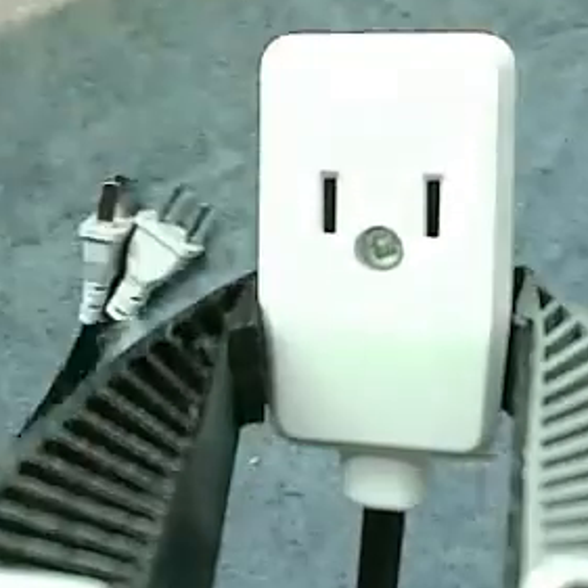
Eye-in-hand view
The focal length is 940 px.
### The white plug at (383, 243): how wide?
approximately 3.2 cm

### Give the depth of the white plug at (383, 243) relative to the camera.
approximately 11.8 cm

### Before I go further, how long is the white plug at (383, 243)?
approximately 6.1 cm

